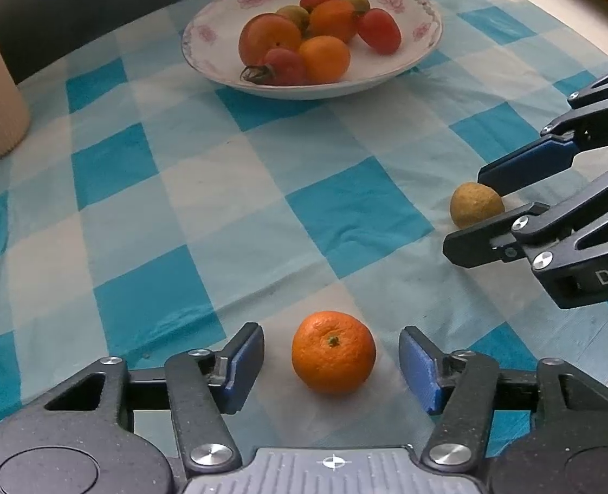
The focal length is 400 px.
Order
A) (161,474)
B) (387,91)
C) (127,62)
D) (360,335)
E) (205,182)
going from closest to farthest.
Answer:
(161,474)
(360,335)
(205,182)
(387,91)
(127,62)

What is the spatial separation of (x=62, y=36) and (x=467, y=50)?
0.355m

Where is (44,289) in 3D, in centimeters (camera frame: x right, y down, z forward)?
(-13.8, 2.3, 18.2)

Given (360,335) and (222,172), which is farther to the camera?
(222,172)

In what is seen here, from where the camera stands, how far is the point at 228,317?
0.171 m

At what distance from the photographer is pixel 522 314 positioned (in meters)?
0.160

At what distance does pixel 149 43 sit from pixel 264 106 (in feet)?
0.512

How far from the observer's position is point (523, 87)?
9.38 inches

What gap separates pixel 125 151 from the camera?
23.1 cm

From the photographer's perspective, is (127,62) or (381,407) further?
(127,62)

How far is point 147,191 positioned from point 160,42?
0.566 feet

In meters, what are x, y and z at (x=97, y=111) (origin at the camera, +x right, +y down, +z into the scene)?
(-0.152, -0.097, 0.257)

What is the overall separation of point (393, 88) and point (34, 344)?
0.840 ft

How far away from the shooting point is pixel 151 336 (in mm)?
167

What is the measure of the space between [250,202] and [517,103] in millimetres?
185

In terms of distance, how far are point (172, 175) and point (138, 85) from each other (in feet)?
0.353

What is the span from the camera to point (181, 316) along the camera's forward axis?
0.172 metres

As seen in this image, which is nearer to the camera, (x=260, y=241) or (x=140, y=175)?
(x=260, y=241)

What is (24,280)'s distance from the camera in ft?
0.608

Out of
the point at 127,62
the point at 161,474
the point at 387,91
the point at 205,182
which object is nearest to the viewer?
the point at 161,474

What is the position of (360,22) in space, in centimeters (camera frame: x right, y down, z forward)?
(3.5, -15.0, 24.0)

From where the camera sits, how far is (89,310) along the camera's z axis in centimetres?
17.5

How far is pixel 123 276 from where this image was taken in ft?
0.605
